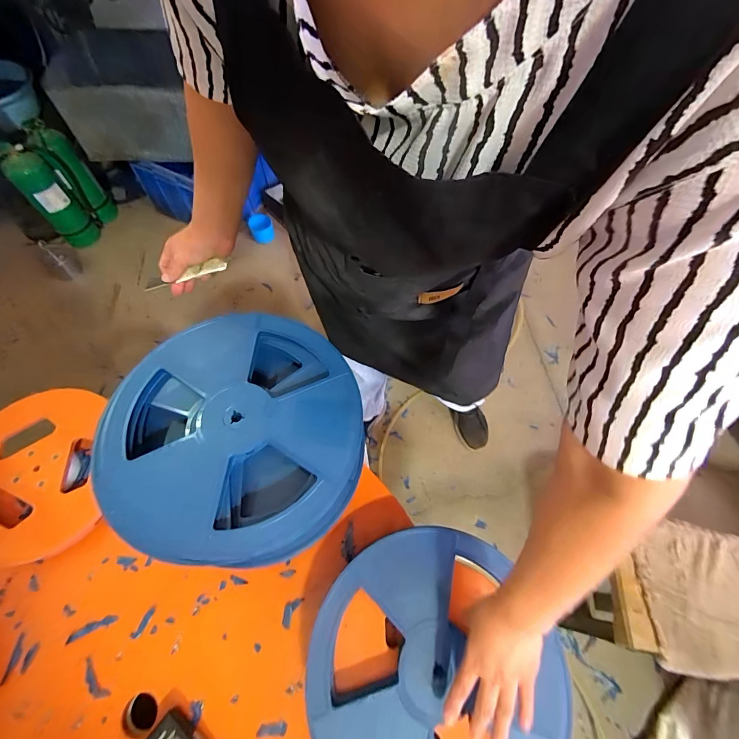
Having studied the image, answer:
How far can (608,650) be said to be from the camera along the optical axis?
90.4 centimetres

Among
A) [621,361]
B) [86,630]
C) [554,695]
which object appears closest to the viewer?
[621,361]

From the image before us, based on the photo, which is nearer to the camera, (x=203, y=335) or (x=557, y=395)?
(x=203, y=335)

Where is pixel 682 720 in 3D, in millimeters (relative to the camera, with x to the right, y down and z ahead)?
(712, 797, 826)

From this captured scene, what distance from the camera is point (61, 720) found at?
47.0 centimetres

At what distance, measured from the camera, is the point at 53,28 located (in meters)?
1.171

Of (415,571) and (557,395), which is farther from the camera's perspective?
(557,395)

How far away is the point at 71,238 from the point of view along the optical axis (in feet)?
4.265

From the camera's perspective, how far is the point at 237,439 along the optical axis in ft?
1.520

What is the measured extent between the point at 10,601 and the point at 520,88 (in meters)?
0.832

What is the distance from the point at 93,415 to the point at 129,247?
1.004m

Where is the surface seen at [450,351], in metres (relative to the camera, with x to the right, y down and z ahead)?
(0.130, -0.029, 0.588)

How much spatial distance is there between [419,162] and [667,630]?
94.0 centimetres

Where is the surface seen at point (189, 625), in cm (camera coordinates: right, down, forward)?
(-25.7, 36.5, 51.9)

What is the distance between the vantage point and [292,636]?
1.691 ft

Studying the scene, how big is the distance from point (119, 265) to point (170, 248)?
1.088 m

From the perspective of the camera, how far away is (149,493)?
0.435m

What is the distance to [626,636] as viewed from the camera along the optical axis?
2.310 feet

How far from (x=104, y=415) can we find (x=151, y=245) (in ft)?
3.895

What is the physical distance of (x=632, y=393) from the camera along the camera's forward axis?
7.81 inches

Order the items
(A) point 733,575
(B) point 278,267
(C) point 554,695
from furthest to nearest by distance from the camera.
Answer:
(B) point 278,267
(A) point 733,575
(C) point 554,695

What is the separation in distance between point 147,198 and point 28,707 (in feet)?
5.026

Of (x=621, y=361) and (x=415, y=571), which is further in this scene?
(x=415, y=571)
